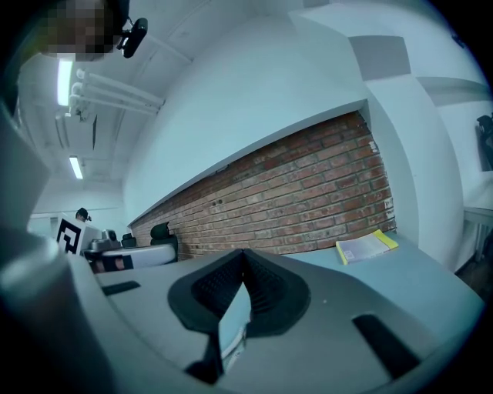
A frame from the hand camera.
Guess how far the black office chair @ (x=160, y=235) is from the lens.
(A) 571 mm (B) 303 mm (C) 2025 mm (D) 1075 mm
D
